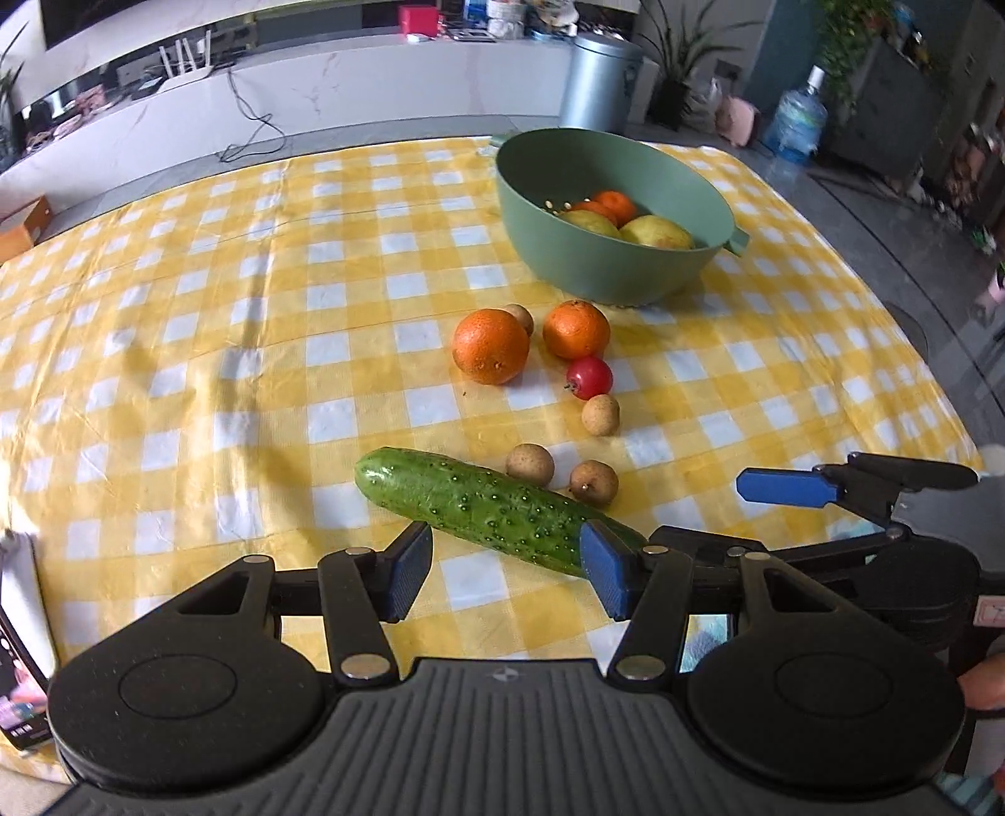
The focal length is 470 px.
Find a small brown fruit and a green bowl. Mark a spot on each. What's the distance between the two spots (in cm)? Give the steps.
Small brown fruit: pixel (591, 480), depth ≈ 24.8 cm
Green bowl: pixel (556, 166), depth ≈ 39.2 cm
Gap across the image ≈ 27.0 cm
Depth gap = 39.2 - 24.8 = 14.4 cm
Distance = √(gap across the image² + depth gap²) = √(27.0² + 14.4²) = 30.6 cm
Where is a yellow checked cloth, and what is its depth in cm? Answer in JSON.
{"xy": [207, 352], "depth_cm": 28.7}
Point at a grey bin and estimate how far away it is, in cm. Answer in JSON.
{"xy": [605, 66], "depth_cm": 121.5}
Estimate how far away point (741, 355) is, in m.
0.347
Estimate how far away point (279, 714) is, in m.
0.047
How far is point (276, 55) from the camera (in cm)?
111.3
